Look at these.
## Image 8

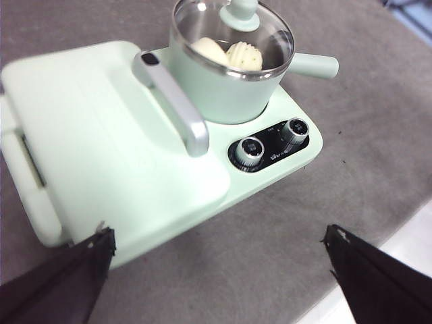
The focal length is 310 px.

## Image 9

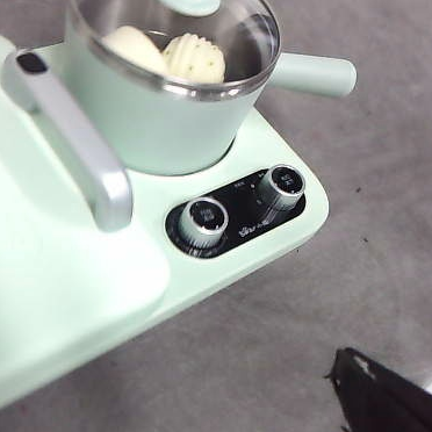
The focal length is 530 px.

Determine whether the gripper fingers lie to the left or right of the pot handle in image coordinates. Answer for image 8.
left
